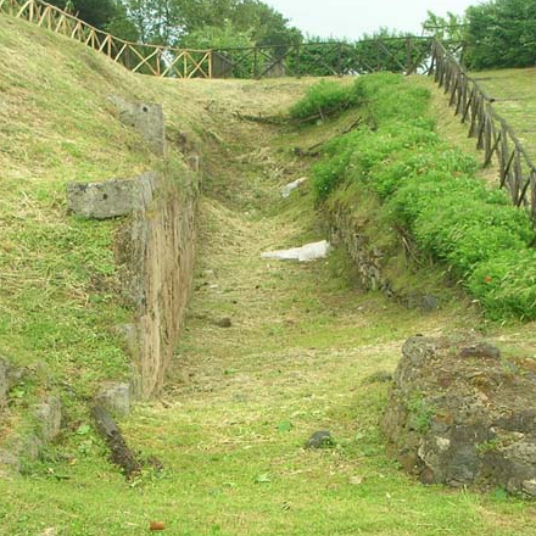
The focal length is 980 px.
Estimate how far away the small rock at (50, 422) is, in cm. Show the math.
Opposite edges: (48, 396), (48, 444)
Actual size ~ 39.1 cm
Size in the image = 444 - 396 = 48 px
Distance = focal length * actual size / size in the image = 980 * 39.1 / 48 = 798.3 cm
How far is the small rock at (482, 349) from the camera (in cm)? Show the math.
Opposite edges: (458, 349), (500, 351)
Actual size ~ 33.6 cm
Size in the image = sqrt((500 - 458)**2 + (351 - 349)**2) = 42 px
Distance = focal length * actual size / size in the image = 980 * 33.6 / 42 = 784.0 cm
